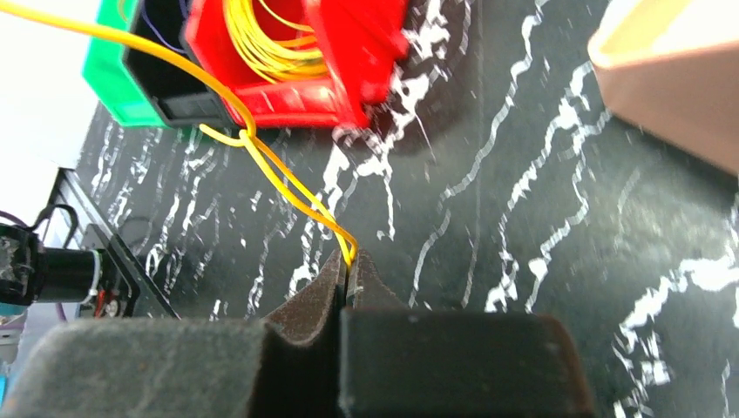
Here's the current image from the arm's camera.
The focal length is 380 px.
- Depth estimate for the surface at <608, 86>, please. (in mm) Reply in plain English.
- Maybe 137 millimetres.
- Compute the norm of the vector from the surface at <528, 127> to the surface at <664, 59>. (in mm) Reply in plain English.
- Looks like 80 millimetres.
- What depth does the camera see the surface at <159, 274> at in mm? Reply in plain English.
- 377 millimetres.
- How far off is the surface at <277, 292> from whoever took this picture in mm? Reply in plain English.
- Its depth is about 264 millimetres.
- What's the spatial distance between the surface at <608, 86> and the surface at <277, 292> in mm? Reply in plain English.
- The distance is about 223 millimetres.
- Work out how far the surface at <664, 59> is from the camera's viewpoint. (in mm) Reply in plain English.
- It's about 98 millimetres away.
